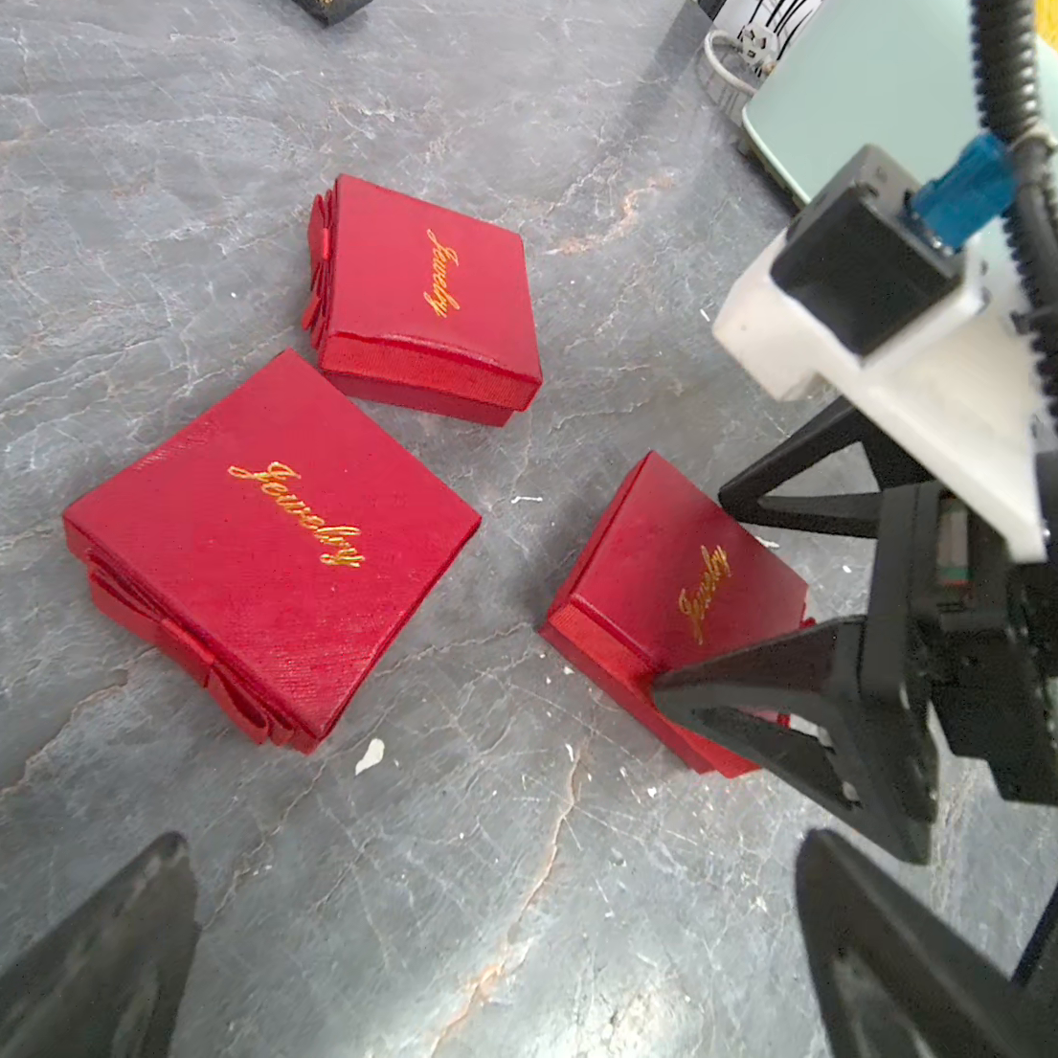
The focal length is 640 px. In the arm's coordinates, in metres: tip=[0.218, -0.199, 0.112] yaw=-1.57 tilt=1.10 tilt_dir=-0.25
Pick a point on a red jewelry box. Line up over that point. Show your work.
Red jewelry box: pixel (419, 326)
Going straight down, the gripper lands at: (324, 891)
Gap right in the picture ≈ 0.003 m
Gap up in the picture ≈ 0.171 m
Picture right, in the arm's axes = (cos(yaw), sin(yaw)) = (cos(-1.57), sin(-1.57)) = (0.001, -1.000)
Picture up, in the arm's axes = (-sin(yaw), cos(yaw)) = (1.000, 0.001)
Move = gap right × picture right + gap up × picture up = 0.003 × (0.001, -1.000) + 0.171 × (1.000, 0.001) = (0.171, -0.003) m
Goal = tip + move = (0.218, -0.199) + (0.171, -0.003) = (0.389, -0.202) m
Length of the move = √(0.171² + (-0.003)²) = 0.171 m
Already lined up (within 0.02 m)? 0.171 ≥ 0.02, so no
